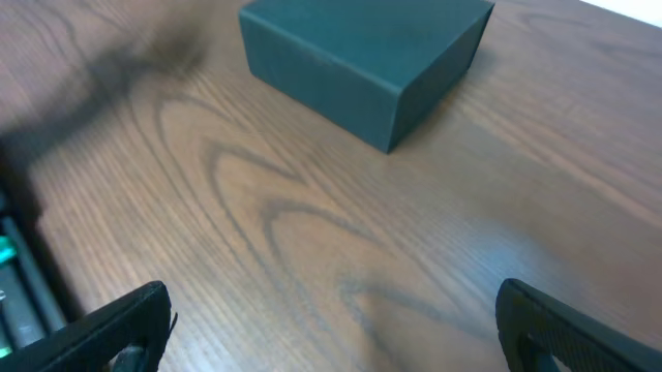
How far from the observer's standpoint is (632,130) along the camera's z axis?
35.4 centimetres

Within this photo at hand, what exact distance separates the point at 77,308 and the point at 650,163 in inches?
20.92

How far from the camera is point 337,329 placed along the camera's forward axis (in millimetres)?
247

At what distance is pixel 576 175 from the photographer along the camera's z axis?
1.056ft

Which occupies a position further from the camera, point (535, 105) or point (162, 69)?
point (162, 69)

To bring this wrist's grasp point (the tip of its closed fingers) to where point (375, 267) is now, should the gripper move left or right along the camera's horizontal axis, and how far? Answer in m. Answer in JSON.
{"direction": "right", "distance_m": 0.039}

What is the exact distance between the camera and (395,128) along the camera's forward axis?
31.1 centimetres

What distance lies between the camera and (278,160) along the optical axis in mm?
336

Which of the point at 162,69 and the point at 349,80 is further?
the point at 162,69

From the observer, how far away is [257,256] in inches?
11.01

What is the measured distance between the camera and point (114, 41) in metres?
0.46

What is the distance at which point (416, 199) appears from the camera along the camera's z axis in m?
0.31

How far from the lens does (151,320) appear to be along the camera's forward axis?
0.284ft

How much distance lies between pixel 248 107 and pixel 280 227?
0.520 ft

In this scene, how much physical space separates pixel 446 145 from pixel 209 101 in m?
0.27

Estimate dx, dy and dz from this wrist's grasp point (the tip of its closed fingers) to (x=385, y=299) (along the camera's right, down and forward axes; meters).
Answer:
(0.045, 0.054, 0.164)

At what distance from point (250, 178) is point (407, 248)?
159 millimetres

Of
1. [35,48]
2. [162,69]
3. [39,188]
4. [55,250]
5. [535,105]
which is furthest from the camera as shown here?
[35,48]

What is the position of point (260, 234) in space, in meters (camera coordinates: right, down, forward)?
(-0.059, 0.043, 0.291)

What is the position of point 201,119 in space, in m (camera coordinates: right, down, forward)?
(-0.140, -0.072, 0.371)

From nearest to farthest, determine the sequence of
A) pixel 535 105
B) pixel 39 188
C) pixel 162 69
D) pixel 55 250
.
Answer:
pixel 55 250 < pixel 39 188 < pixel 535 105 < pixel 162 69

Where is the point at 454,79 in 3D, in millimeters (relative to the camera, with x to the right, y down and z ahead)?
(145, -121, 383)

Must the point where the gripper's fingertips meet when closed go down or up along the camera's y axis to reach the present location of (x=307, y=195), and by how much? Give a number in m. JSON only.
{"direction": "up", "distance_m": 0.024}

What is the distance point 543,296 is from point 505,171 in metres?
0.28

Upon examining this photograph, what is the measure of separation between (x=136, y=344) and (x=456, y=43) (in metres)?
0.33

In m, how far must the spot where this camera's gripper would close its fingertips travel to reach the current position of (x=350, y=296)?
0.17

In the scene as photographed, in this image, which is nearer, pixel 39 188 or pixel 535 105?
pixel 39 188
